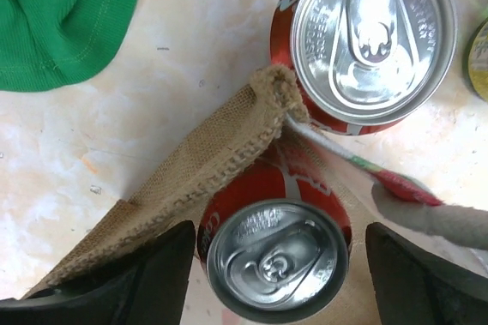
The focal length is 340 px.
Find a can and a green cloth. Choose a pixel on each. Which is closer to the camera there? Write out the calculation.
Can: at (369, 46), depth ≈ 10.6 cm
Green cloth: at (63, 29), depth ≈ 18.4 cm
Compare the depths: 10.6 < 18.4
Closer to the camera: can
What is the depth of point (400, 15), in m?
0.104
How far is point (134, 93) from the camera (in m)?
0.212
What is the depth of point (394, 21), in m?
0.105
